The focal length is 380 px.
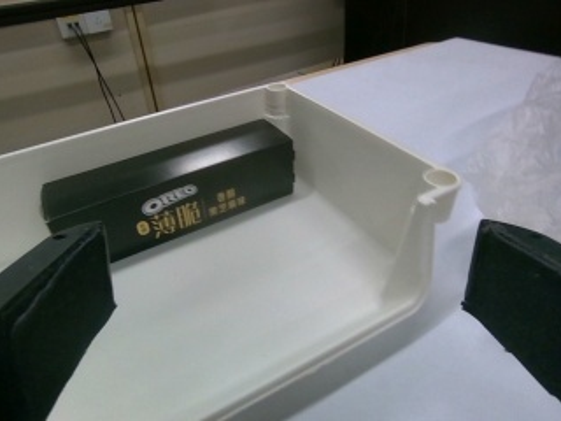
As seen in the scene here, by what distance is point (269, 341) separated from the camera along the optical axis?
0.736 feet

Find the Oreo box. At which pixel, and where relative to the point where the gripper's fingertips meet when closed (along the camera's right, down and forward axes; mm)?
(176,199), offset (-76, -16, 159)

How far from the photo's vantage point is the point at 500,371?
0.212 meters

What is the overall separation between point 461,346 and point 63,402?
0.731 ft

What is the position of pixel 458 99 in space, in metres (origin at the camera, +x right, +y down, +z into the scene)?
(0.218, -0.138, 0.489)

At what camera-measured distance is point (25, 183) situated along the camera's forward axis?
26.2cm

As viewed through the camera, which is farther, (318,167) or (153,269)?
(318,167)

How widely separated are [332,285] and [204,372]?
0.099 metres

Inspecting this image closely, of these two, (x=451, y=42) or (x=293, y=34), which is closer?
(x=451, y=42)

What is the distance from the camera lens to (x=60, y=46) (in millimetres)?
1201

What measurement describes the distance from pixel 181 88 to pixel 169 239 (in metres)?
1.422

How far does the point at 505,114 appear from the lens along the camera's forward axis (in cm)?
45.1

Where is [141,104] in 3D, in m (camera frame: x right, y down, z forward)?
(-0.554, -0.421, 1.466)

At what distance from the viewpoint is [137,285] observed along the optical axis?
0.846ft

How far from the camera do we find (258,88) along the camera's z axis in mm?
324

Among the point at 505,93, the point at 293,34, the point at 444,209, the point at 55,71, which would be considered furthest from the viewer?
the point at 293,34

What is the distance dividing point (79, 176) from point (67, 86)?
48.66 inches

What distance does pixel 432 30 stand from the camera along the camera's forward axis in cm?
119.1
